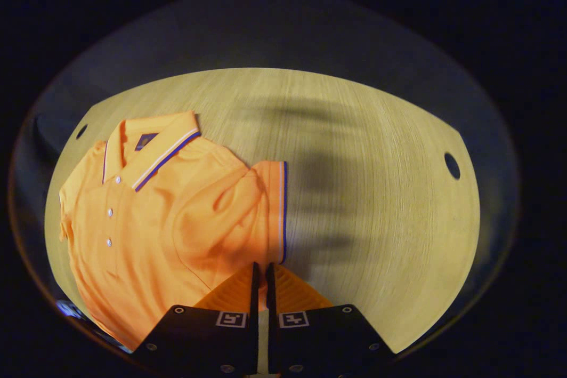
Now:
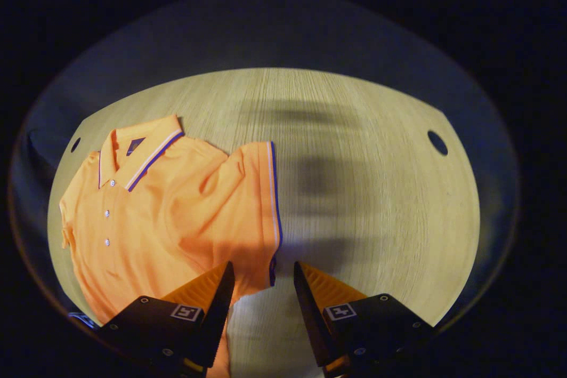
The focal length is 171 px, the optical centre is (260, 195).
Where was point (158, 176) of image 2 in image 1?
[169, 178]
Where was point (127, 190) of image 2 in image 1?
[134, 190]
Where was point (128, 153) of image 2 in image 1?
[137, 148]
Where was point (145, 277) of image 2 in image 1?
[149, 282]
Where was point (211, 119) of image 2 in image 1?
[231, 120]
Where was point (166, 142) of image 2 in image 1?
[181, 141]
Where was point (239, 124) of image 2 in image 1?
[262, 129]
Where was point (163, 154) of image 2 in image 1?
[177, 154]
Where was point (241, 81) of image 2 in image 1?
[264, 81]
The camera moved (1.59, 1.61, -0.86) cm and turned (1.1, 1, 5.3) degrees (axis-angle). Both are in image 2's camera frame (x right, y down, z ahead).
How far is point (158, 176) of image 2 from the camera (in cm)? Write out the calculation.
In image 1: (169, 178)
Lens distortion: too large to triangulate
Depth ≈ 16.8 cm
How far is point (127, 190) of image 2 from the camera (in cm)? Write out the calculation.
In image 1: (134, 190)
Lens distortion: too large to triangulate
Depth ≈ 16.9 cm
